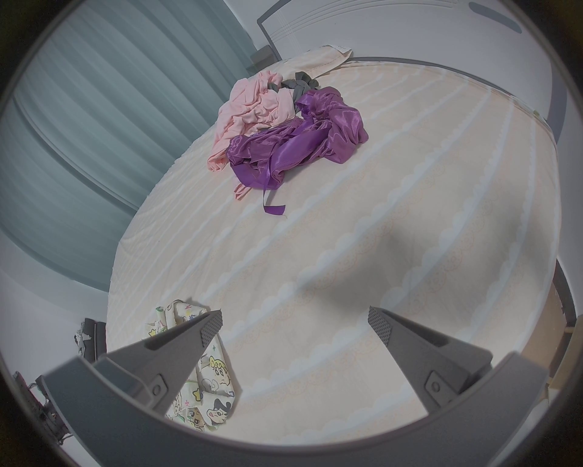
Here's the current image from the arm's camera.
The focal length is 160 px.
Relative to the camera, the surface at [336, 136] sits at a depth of 19cm.
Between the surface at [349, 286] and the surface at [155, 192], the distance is 115cm.
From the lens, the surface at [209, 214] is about 32cm away.
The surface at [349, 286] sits 15cm from the camera.
